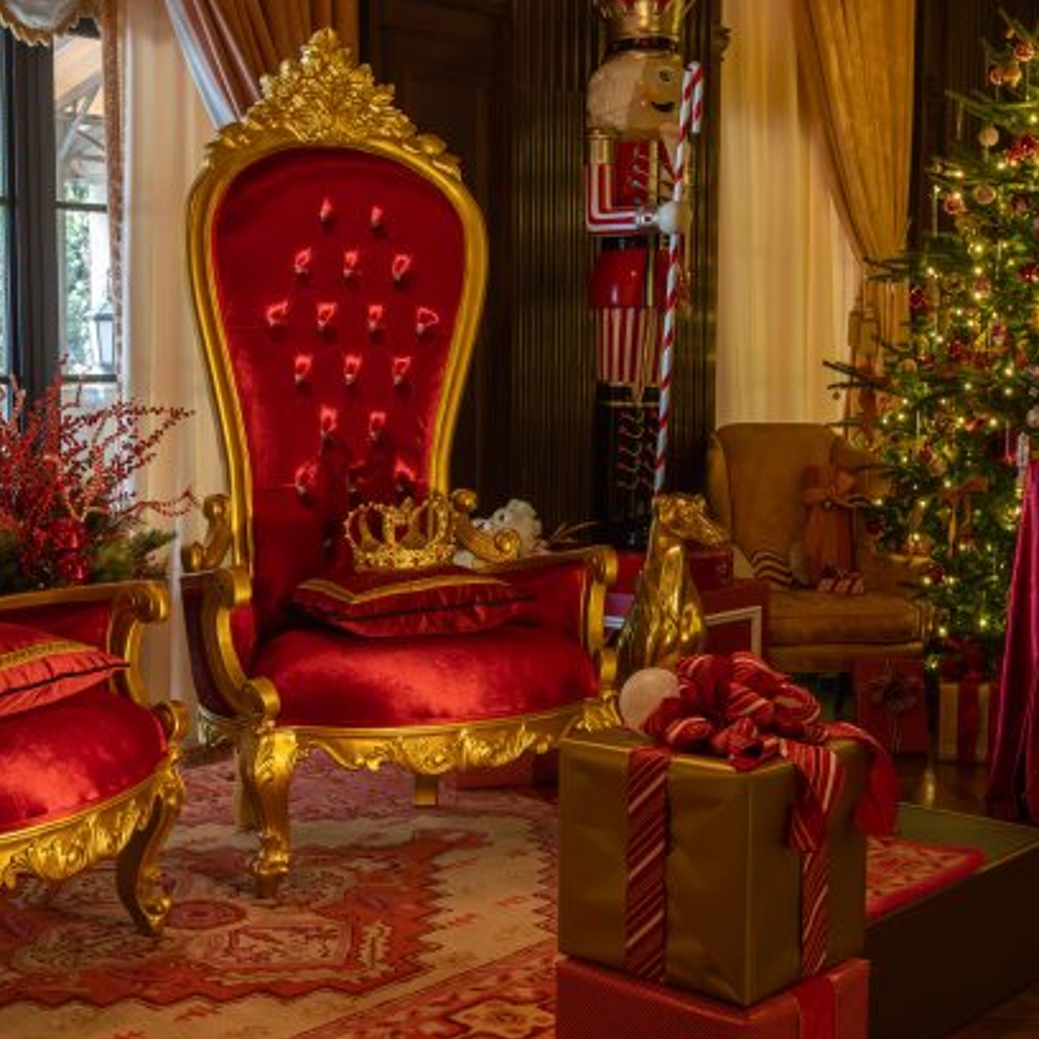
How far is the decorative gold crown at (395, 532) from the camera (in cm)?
330.4
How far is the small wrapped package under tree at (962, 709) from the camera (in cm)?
460.5
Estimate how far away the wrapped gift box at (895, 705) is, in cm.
461.3
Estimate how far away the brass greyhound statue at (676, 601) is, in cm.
310.0
